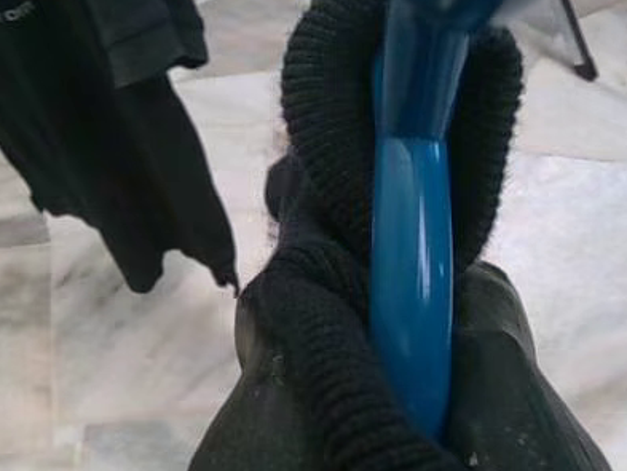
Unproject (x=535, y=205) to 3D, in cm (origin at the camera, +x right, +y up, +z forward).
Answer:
(31.2, 4.2, 90.1)

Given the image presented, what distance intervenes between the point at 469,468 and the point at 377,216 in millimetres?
29

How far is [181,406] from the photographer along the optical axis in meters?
0.823

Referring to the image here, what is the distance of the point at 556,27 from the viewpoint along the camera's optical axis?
1083 mm

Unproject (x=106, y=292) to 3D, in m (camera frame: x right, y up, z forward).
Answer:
(-0.306, -0.086, 0.945)

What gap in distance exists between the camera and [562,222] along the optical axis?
2.886 ft

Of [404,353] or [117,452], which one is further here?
[117,452]

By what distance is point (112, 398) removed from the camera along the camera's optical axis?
847mm

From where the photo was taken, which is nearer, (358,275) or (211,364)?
(358,275)

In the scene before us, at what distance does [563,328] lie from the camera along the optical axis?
0.800 metres

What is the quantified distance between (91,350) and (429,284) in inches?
35.45

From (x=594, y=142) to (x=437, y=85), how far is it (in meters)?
0.968

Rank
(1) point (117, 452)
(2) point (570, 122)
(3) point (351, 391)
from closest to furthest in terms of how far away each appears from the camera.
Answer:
(3) point (351, 391), (1) point (117, 452), (2) point (570, 122)

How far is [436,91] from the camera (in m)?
0.069

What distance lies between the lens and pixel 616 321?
31.37 inches

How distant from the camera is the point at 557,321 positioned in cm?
80.6

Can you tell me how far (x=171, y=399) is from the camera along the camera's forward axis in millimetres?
830

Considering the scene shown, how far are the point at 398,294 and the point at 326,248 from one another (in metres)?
0.013

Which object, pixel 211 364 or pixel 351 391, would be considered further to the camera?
pixel 211 364

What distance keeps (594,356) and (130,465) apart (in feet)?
1.952

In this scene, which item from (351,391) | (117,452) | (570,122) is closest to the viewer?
(351,391)

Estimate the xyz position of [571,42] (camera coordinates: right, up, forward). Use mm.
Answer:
(397, 296, 995)
